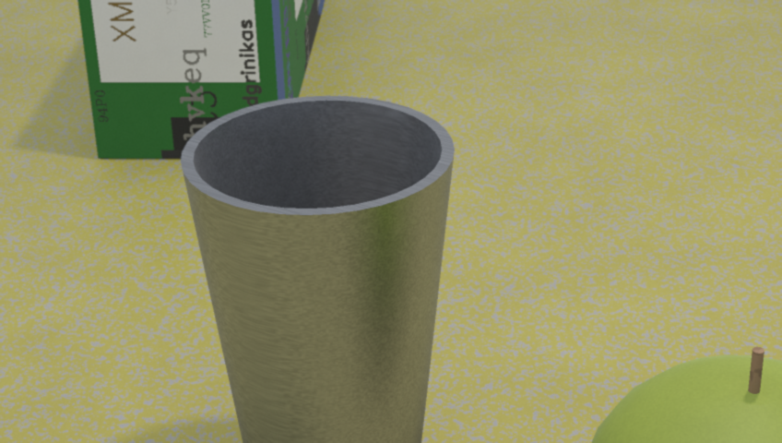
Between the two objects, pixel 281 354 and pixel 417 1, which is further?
pixel 417 1

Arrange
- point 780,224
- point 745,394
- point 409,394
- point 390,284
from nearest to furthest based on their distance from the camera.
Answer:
point 745,394 → point 390,284 → point 409,394 → point 780,224

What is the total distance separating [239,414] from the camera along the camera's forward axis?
1.287 ft

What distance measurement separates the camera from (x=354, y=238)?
13.59 inches

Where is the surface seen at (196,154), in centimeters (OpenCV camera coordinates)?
(-4.7, -1.6, 37.2)

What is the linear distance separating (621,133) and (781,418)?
28.8 centimetres

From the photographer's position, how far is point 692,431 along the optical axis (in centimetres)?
31.4

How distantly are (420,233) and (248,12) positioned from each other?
0.711 feet

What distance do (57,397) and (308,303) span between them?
0.122 m

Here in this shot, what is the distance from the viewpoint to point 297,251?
1.135ft

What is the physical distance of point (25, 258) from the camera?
51.6 cm

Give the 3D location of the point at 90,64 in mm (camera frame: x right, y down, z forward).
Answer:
(-111, -58, 563)

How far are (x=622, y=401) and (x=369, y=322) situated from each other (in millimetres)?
63

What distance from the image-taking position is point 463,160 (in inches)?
22.61

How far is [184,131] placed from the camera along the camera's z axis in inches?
22.61

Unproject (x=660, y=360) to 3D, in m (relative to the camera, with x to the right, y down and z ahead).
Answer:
(0.080, 0.041, 0.452)

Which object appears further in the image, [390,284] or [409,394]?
[409,394]

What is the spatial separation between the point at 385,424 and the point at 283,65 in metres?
0.231

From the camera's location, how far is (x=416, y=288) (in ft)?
1.197

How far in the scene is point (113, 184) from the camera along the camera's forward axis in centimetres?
56.4

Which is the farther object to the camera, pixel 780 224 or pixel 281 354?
pixel 780 224

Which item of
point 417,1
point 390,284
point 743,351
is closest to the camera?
point 390,284
